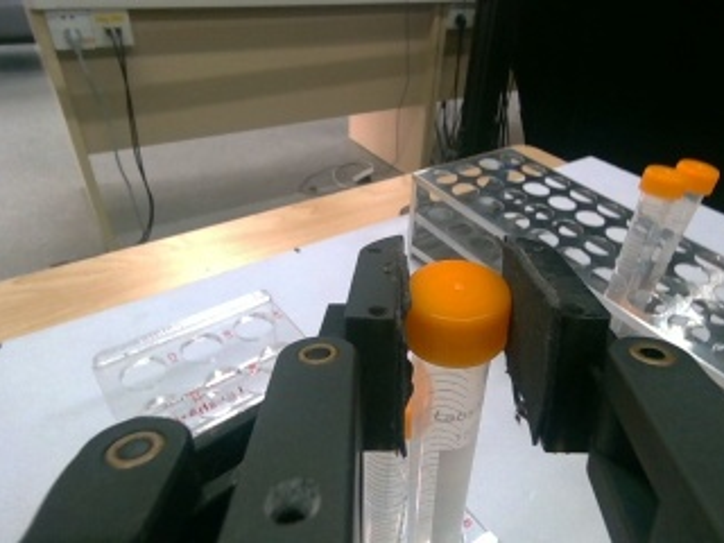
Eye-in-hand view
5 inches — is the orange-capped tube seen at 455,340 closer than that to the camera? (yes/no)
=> yes
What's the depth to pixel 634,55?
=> Roughly 42.5 inches.
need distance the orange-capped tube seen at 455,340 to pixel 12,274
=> Somewhere around 71.2 inches.
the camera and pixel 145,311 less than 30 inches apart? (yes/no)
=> yes
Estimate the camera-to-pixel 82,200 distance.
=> It's 76.3 inches away.
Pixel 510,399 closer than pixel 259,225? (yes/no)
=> yes
